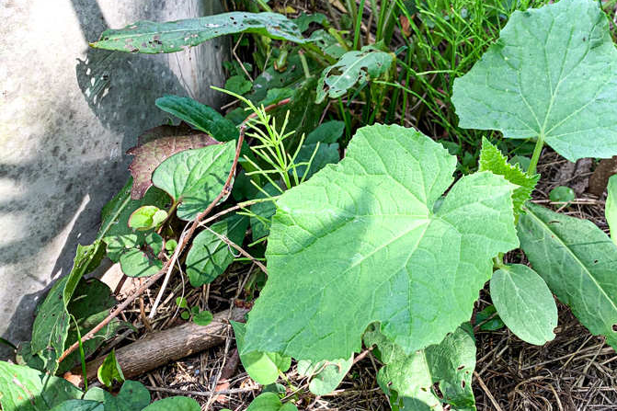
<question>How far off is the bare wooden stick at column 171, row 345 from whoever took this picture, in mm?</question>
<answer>621 millimeters</answer>
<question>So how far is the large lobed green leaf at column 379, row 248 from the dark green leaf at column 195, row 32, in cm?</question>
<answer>20.0 centimeters</answer>
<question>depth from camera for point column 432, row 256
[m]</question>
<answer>0.530 meters</answer>
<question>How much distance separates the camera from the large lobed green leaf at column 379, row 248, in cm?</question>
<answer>54.0 centimeters</answer>
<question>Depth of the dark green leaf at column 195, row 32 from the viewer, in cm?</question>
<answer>60.7 centimeters</answer>
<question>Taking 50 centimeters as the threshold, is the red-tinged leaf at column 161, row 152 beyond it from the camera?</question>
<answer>yep</answer>
